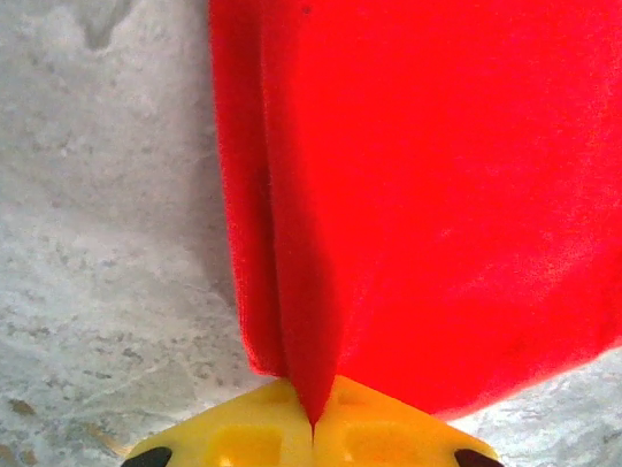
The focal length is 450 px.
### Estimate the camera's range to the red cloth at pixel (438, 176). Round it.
roughly 11 centimeters

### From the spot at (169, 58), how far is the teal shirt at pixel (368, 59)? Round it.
I don't see any teal shirt in this image.

